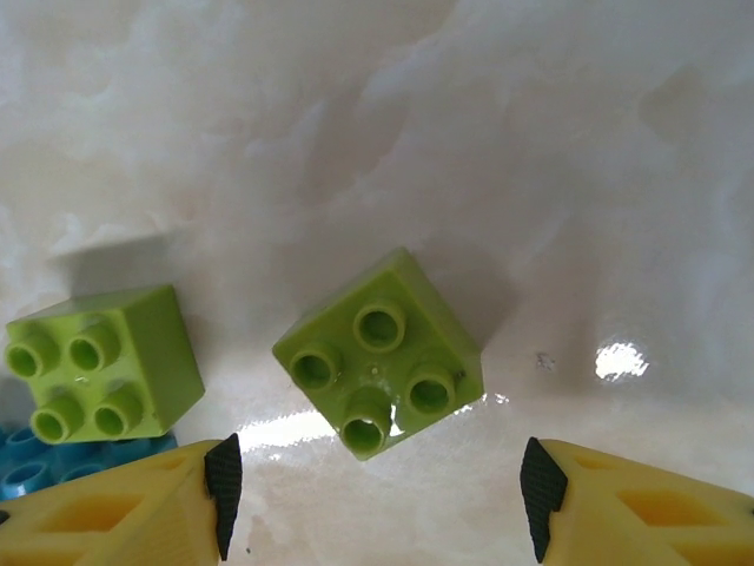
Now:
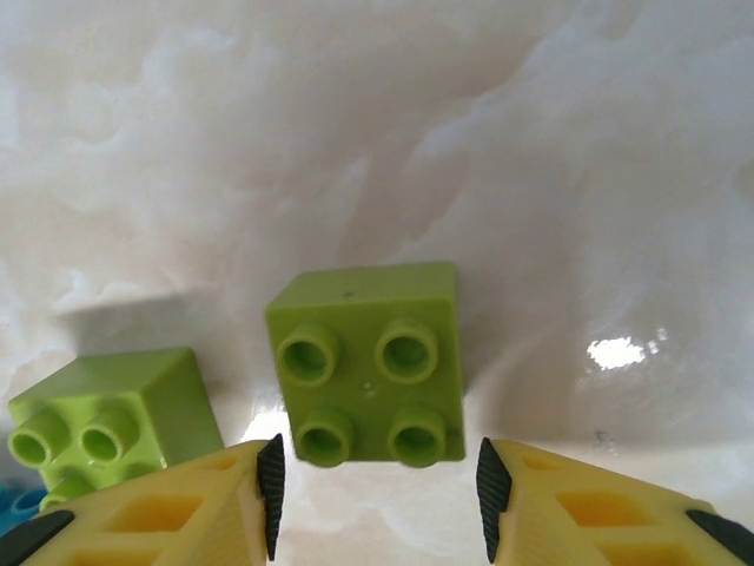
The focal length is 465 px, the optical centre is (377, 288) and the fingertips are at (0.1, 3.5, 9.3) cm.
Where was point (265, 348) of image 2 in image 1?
[238, 282]
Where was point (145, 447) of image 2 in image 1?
[128, 366]
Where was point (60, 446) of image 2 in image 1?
[51, 364]
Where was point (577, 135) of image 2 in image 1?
[501, 72]
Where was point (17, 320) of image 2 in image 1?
[18, 264]
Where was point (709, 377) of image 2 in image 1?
[639, 301]
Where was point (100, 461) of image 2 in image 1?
[86, 376]
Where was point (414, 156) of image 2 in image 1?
[362, 99]
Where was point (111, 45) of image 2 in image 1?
[104, 8]
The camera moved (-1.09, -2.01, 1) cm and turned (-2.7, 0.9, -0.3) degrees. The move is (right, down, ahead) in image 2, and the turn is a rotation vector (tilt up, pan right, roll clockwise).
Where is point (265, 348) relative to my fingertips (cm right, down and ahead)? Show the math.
Same point in image 1: (238, 282)
Lens distortion: small
Without the rotation = (238, 282) rotated by (2.7, -0.9, 0.3) degrees = (230, 259)
Disparity in y = 259 - 348 = -89 px
Pixels from centre = 259 - 288 = -29 px
Depth = (focal length · move down - pixels from centre · move ahead) / disparity = (465 · (-2.01) - (-29) · 1) / (-89) = (-934.65 - (-29)) / (-89) = -905.65 / (-89) = 10.2 cm
Right of the camera = (x - centre x) · depth / focal length = (265 - 377) · 10.2 / 465 = -2.5 cm
Down from the camera = (y - centre y) · depth / focal length = (348 - 288) · 10.2 / 465 = 1.3 cm
From the fingertips = (right, down, depth) - fingertips = (-2.5, 1.3, 10.2) - (0.1, 3.5, 9.3) = (-2.6, -2.2, 0.9) cm
Between the fingers? no
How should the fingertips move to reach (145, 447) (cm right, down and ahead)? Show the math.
Same point in image 1: (128, 366)
Lens distortion: small
Without the rotation = (128, 366) rotated by (2.7, -0.9, 0.3) degrees = (120, 343)
Disparity in y = 343 - 447 = -104 px
Pixels from centre = 343 - 288 = 55 px
Depth = (focal length · move down - pixels from centre · move ahead) / disparity = (465 · (-2.01) - 55 · 1) / (-104) = (-934.65 - 55) / (-104) = -989.65 / (-104) = 9.5 cm
Right of the camera = (x - centre x) · depth / focal length = (145 - 377) · 9.5 / 465 = -4.7 cm
Down from the camera = (y - centre y) · depth / focal length = (447 - 288) · 9.5 / 465 = 3.2 cm
From the fingertips = (right, down, depth) - fingertips = (-4.7, 3.2, 9.5) - (0.1, 3.5, 9.3) = (-4.8, -0.3, 0.2) cm
Between the fingers? maybe
